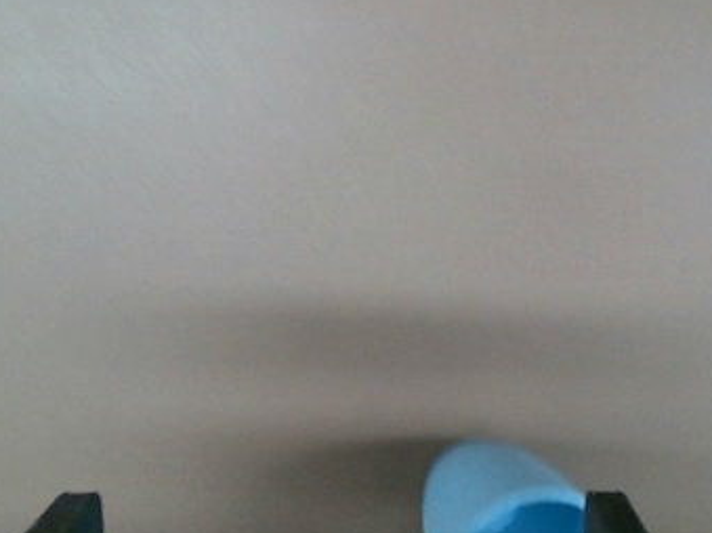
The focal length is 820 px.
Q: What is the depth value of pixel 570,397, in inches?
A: Estimated at 16 inches.
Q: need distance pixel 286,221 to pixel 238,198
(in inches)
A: About 1 inch.
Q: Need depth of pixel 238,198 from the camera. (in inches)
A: It's about 15 inches away.
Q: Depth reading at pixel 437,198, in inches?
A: I'd say 16 inches.
